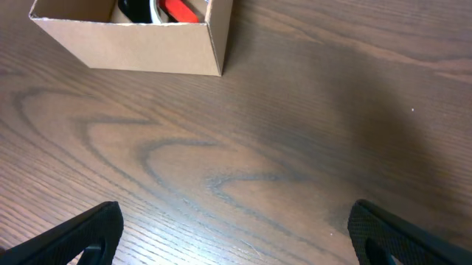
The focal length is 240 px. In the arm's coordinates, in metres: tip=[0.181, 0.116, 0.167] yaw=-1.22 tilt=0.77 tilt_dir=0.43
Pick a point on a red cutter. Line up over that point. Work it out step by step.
Red cutter: pixel (178, 14)
Where the gripper would land: (246, 216)
Error right in the image ~ -0.089 m
Error up in the image ~ 0.253 m
Image right, in the arm's axes = (cos(yaw), sin(yaw)) = (cos(-1.22), sin(-1.22)) = (0.344, -0.939)
Image up, in the arm's axes = (-sin(yaw), cos(yaw)) = (0.939, 0.344)
Move = error right * image right + error up * image up = -0.089 * (0.344, -0.939) + 0.253 * (0.939, 0.344) = (0.207, 0.171) m
Target = tip + move = (0.181, 0.116) + (0.207, 0.171) = (0.388, 0.287) m
Distance to move = sqrt(0.207**2 + 0.171**2) = 0.268 m
Lined up before moving (within 0.02 m)? 0.268 >= 0.02, so no
